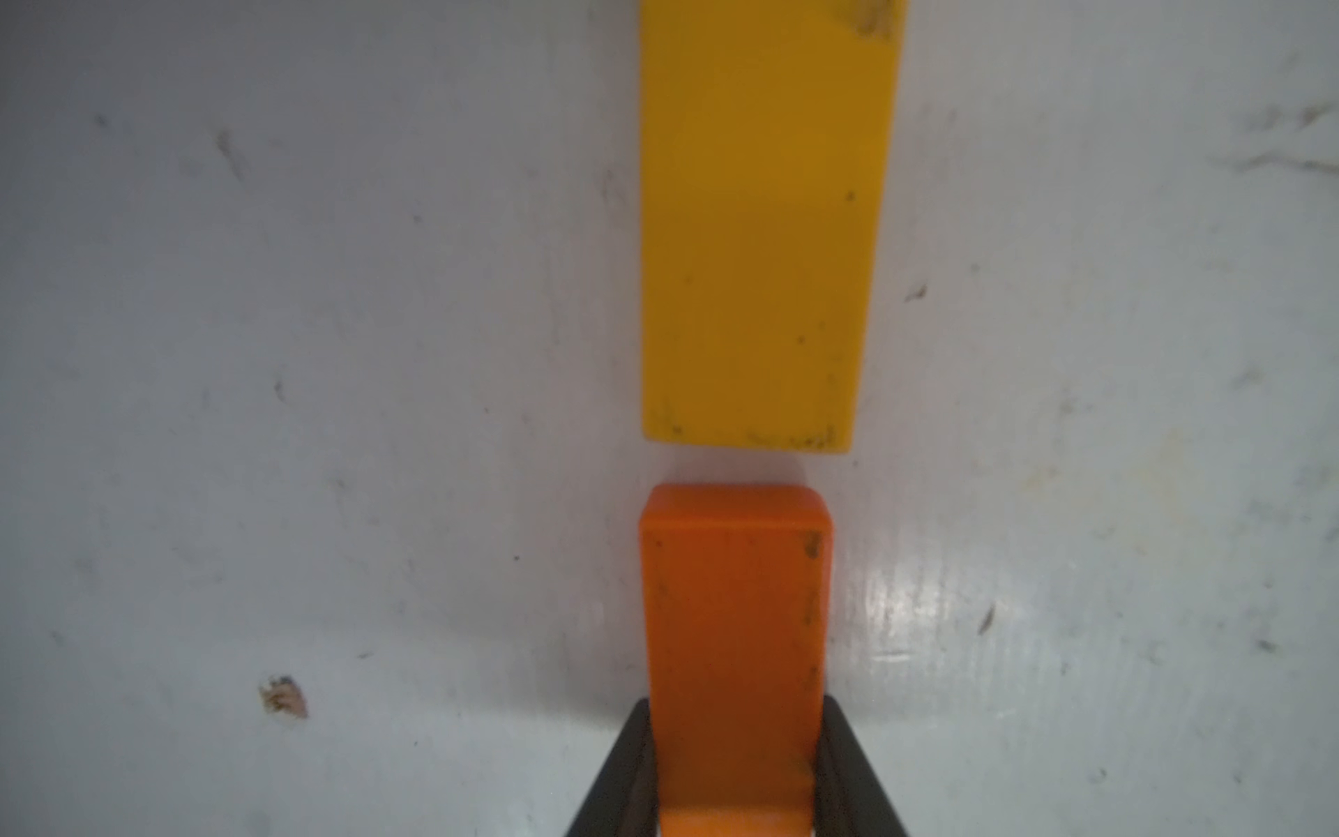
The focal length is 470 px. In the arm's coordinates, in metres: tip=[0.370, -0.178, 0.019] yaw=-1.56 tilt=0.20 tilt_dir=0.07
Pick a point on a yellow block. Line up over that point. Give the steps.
Yellow block: pixel (732, 193)
Where the gripper would land: (706, 709)
Gap right in the image ≈ 0.004 m
Gap up in the image ≈ 0.087 m
Image right, in the arm's axes = (cos(yaw), sin(yaw)) = (cos(-1.56), sin(-1.56)) = (0.011, -1.000)
Image up, in the arm's axes = (-sin(yaw), cos(yaw)) = (1.000, 0.011)
Move = gap right × image right + gap up × image up = 0.004 × (0.011, -1.000) + 0.087 × (1.000, 0.011) = (0.087, -0.003) m
New position = tip + move = (0.370, -0.178) + (0.087, -0.003) = (0.457, -0.181) m
Length of the move = √(0.087² + (-0.003)²) = 0.087 m
Lined up before the move (within 0.02 m)? 0.087 ≥ 0.02, so no
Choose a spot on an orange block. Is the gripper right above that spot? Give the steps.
Orange block: pixel (741, 702)
Where the gripper would land: (706, 709)
Gap right in the image ≈ 0.006 m
Gap up in the image ≈ 0.017 m
Image right, in the arm's axes = (cos(yaw), sin(yaw)) = (cos(-1.56), sin(-1.56)) = (0.011, -1.000)
Image up, in the arm's axes = (-sin(yaw), cos(yaw)) = (1.000, 0.011)
Move = gap right × image right + gap up × image up = 0.006 × (0.011, -1.000) + 0.017 × (1.000, 0.011) = (0.017, -0.006) m
New position = tip + move = (0.370, -0.178) + (0.017, -0.006) = (0.387, -0.184) m
Length of the move = √(0.017² + (-0.006)²) = 0.018 m
Lined up (within 0.02 m)? 0.018 < 0.02, so yes
